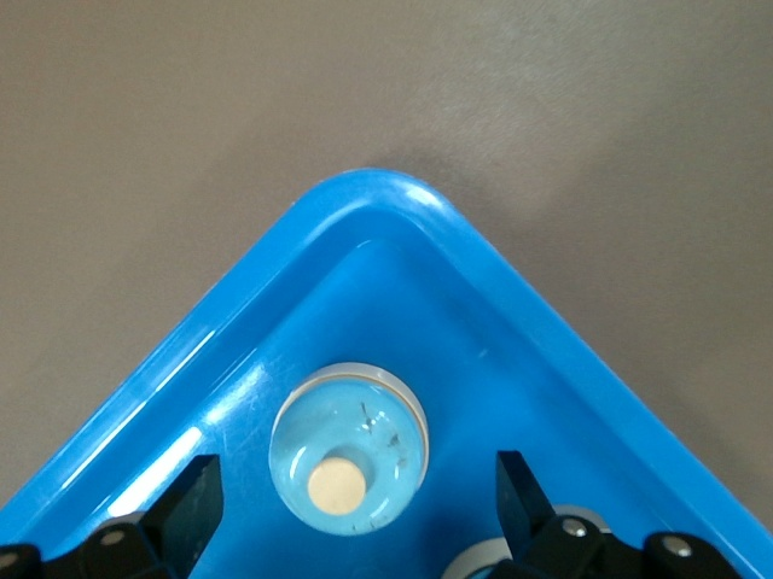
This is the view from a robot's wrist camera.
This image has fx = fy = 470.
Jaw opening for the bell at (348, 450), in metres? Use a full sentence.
To grasp the bell at (348, 450), the gripper must open about 0.06 metres.
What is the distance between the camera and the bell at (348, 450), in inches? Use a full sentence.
In camera coordinates, the bell at (348, 450) has a depth of 6 inches.
